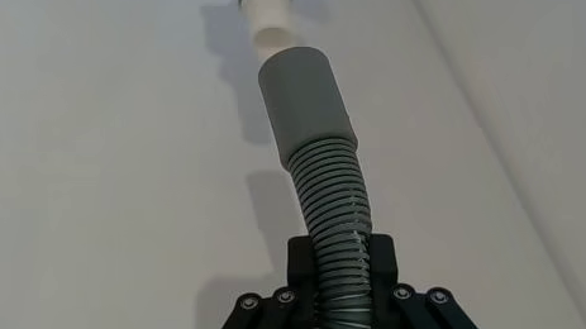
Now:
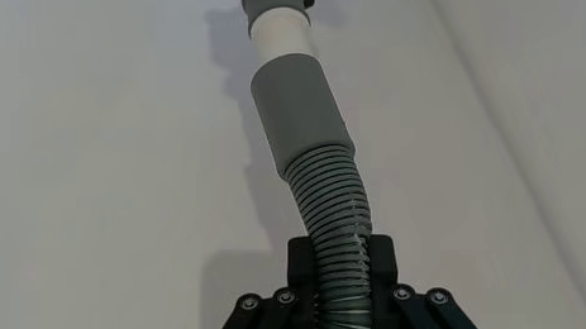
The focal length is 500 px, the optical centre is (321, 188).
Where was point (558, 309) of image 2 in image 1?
[527, 273]
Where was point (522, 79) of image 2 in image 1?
[496, 69]
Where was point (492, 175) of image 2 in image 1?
[467, 155]
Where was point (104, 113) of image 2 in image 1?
[110, 92]
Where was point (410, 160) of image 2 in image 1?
[390, 139]
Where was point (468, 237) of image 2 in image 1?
[444, 208]
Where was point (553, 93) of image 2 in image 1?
[524, 81]
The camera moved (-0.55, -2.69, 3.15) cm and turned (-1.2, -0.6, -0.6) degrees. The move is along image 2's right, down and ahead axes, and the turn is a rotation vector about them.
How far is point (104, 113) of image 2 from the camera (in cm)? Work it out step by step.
Match in image 1: (110, 92)
Lens distortion: small
Without the rotation = (110, 92) rotated by (1.2, 0.6, 0.6) degrees = (116, 79)
Disparity in y = 79 - 113 = -34 px
Pixels from centre = 79 - 188 = -109 px
Depth = (focal length * move down - pixels from centre * move ahead) / disparity = (500 * (-2.69) - (-109) * 3.15) / (-34) = (-1345 - (-343.35)) / (-34) = -1001.65 / (-34) = 29.5 cm
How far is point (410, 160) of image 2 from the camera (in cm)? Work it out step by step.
Match in image 1: (390, 139)
Lens distortion: small
Without the rotation = (390, 139) rotated by (1.2, 0.6, 0.6) degrees = (396, 129)
Disparity in y = 129 - 160 = -31 px
Pixels from centre = 129 - 188 = -59 px
Depth = (focal length * move down - pixels from centre * move ahead) / disparity = (500 * (-2.69) - (-59) * 3.15) / (-31) = (-1345 - (-185.85)) / (-31) = -1159.15 / (-31) = 37.4 cm
